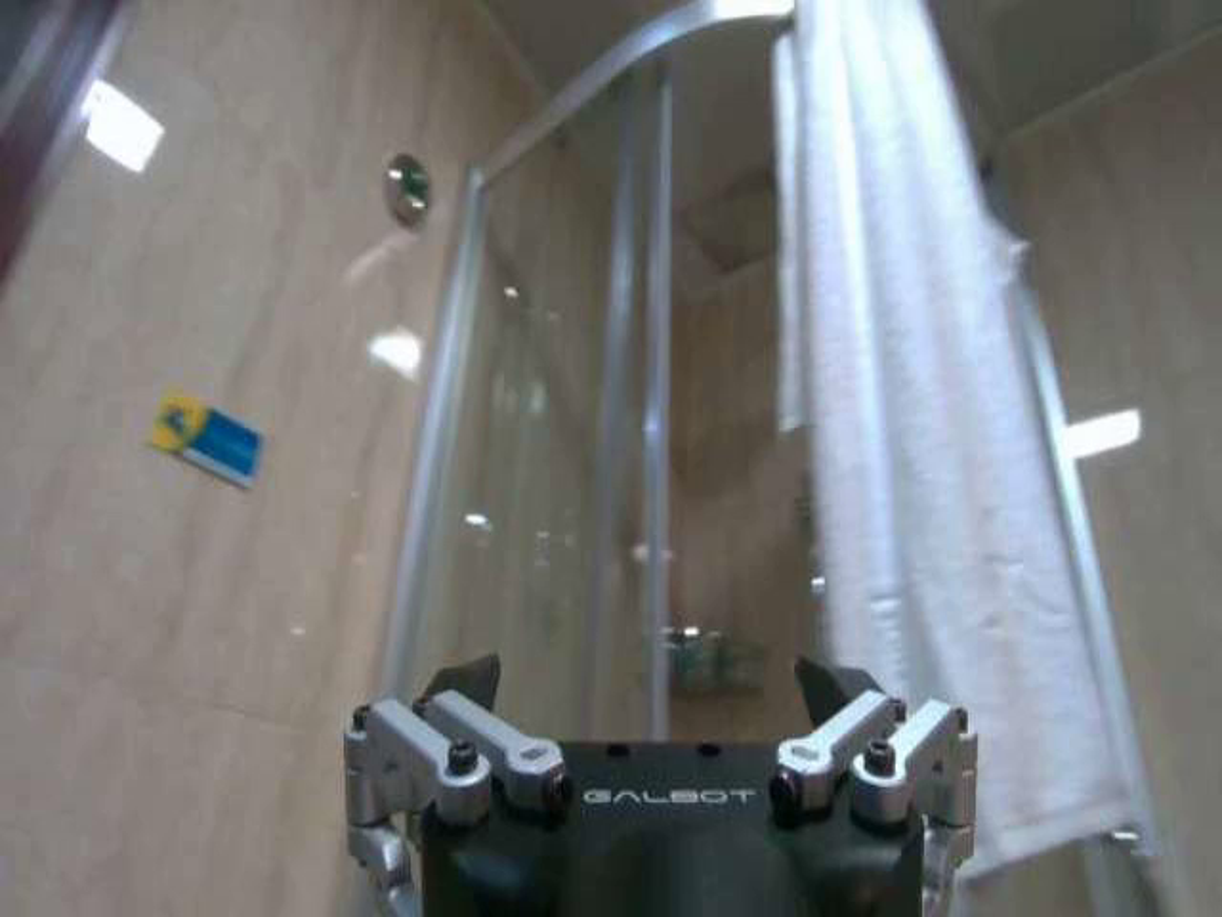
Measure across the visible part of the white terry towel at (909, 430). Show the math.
True size ≈ 22.5 cm
Edges: (811, 451), (1034, 404)
Apparent size = √((1034 − 811)² + (451 − 404)²) = 228 px
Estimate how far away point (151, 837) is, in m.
0.656
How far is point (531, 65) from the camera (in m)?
1.437
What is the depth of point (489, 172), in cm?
119.3
